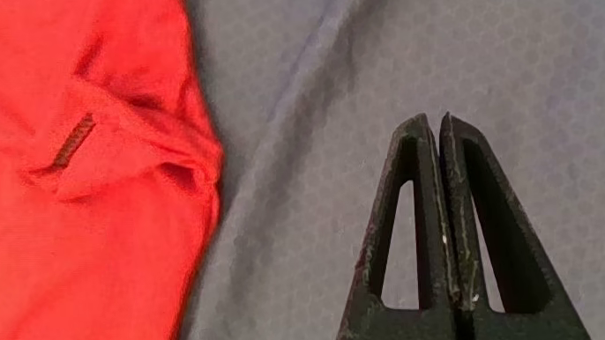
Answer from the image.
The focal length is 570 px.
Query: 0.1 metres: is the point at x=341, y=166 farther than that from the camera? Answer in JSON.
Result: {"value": true}
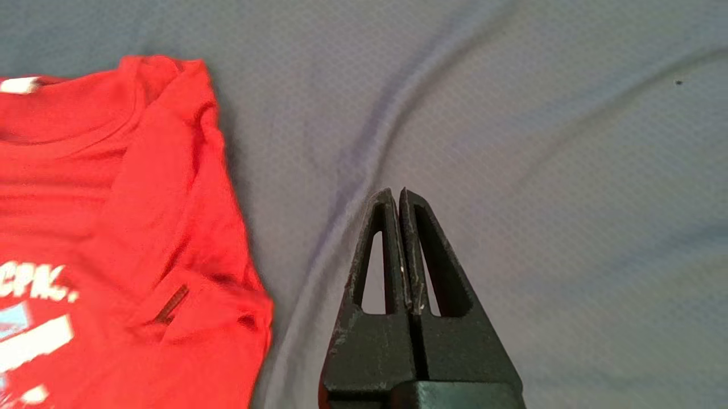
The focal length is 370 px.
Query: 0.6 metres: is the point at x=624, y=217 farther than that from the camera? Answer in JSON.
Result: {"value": false}
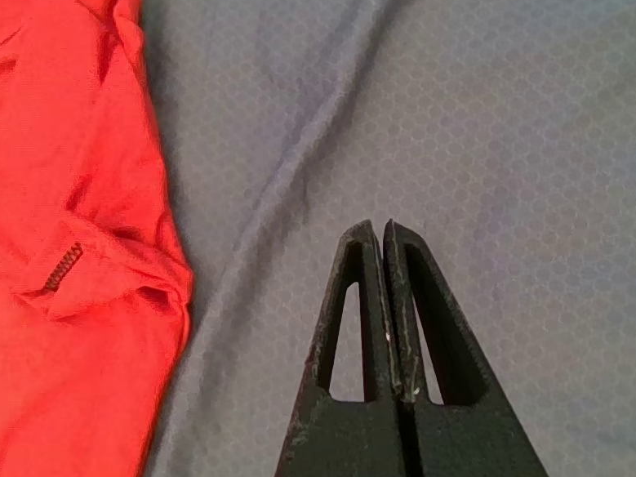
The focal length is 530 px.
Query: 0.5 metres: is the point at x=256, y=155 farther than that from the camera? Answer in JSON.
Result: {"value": false}
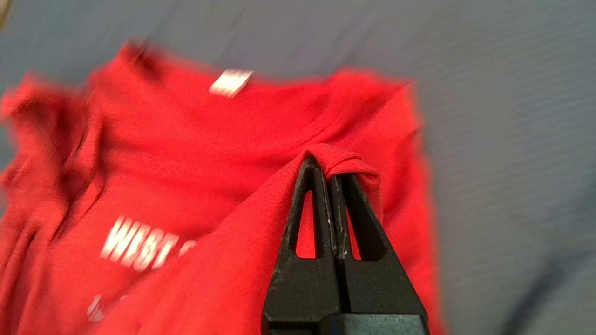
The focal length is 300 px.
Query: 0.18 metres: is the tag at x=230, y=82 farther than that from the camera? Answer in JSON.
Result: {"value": true}
